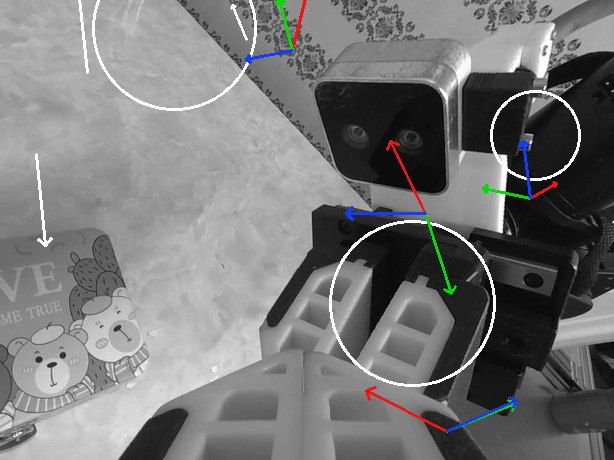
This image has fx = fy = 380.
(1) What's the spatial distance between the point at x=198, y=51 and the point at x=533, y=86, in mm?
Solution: 633 mm
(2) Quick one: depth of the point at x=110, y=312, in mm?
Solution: 292 mm
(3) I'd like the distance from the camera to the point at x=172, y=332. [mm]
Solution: 385 mm
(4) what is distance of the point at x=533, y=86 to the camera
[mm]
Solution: 104 mm
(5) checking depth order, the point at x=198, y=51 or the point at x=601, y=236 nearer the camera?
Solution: the point at x=601, y=236
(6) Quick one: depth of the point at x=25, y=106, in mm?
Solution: 409 mm
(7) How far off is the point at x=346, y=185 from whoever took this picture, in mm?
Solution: 692 mm
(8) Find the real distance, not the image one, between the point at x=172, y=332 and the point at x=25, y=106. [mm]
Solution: 297 mm
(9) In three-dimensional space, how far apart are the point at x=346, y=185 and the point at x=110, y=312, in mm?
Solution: 486 mm
